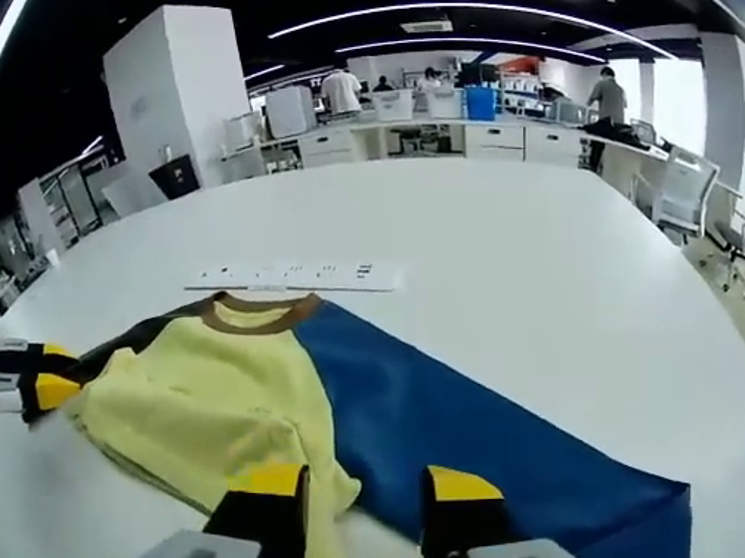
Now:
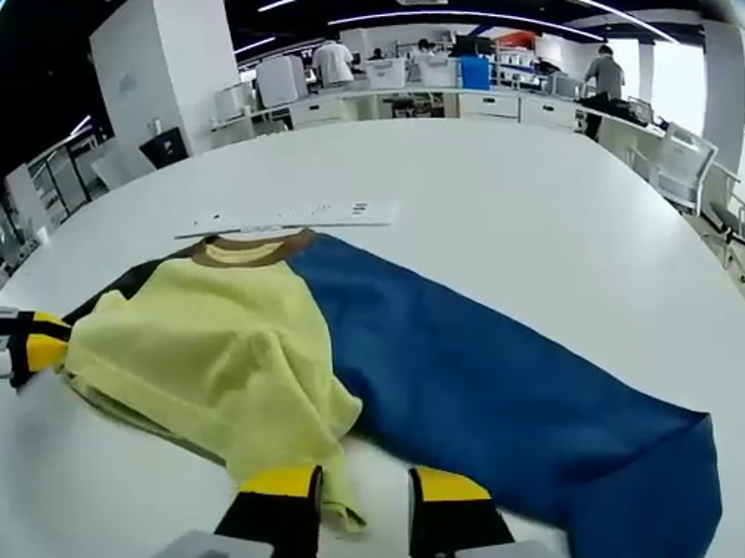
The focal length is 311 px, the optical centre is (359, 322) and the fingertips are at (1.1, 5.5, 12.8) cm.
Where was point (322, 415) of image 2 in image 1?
[324, 496]
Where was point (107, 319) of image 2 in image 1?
[119, 384]
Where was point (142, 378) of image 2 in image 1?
[153, 441]
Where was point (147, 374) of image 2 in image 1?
[158, 437]
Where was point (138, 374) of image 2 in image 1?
[150, 437]
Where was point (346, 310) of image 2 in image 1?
[349, 388]
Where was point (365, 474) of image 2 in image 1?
[363, 545]
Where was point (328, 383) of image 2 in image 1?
[332, 466]
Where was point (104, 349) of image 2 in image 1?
[117, 411]
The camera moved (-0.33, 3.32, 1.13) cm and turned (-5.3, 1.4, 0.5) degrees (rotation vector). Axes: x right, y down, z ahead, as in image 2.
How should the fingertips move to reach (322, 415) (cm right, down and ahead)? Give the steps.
In image 1: (324, 496)
Lens distortion: too large to triangulate
Estimated depth: about 13.8 cm
Right of the camera: about -1.7 cm
Down from the camera: about 4.3 cm
From the fingertips = (right, down, depth) - fingertips = (-1.7, 4.3, 13.8) - (1.1, 5.5, 12.8) = (-2.8, -1.2, 1.0) cm
Would closing now pinch that exact spot? maybe
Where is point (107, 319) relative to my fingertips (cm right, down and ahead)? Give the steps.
In image 1: (119, 384)
Lens distortion: too large to triangulate
Estimated depth: about 16.8 cm
Right of the camera: about -18.0 cm
Down from the camera: about -0.2 cm
From the fingertips = (right, down, depth) - fingertips = (-18.0, -0.2, 16.8) - (1.1, 5.5, 12.8) = (-19.1, -5.7, 4.0) cm
Would closing now pinch that exact spot? no
